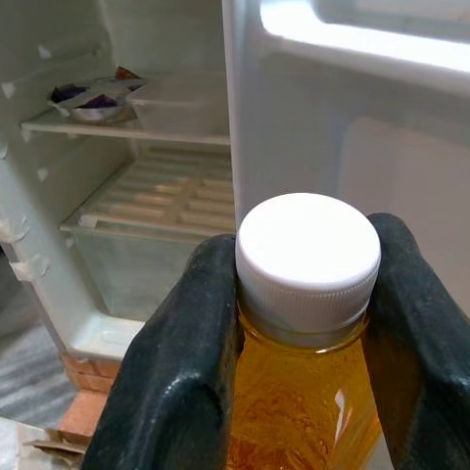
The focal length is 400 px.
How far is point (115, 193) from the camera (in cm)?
71.0
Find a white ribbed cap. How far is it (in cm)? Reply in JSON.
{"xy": [307, 250], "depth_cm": 7.3}
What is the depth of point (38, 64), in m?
0.59
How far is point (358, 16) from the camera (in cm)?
19.1
